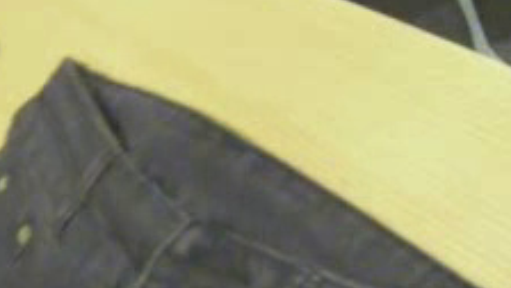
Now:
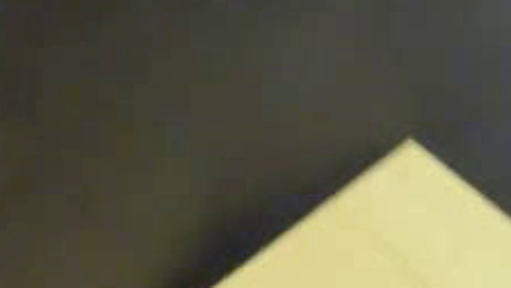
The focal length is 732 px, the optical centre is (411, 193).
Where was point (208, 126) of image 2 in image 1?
out of view
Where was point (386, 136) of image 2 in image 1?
out of view
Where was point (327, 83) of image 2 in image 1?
out of view
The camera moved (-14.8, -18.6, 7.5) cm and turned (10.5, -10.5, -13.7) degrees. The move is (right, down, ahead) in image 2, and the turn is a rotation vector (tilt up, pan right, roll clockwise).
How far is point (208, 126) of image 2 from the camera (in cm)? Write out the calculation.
Match in image 1: out of view, so can't triangulate
Depth: about 40.5 cm
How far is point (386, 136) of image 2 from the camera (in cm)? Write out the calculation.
Match in image 1: out of view, so can't triangulate
Depth: about 47.4 cm
